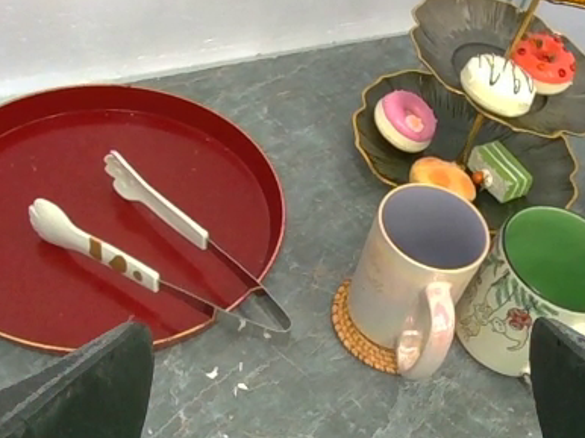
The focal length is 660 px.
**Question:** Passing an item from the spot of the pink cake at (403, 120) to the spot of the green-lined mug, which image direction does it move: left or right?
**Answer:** right

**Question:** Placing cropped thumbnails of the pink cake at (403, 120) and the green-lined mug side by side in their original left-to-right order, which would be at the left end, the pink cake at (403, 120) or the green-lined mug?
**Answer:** the pink cake

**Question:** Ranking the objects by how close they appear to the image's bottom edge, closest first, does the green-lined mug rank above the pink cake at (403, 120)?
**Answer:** yes

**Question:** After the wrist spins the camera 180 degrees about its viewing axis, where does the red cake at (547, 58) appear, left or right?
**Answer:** left

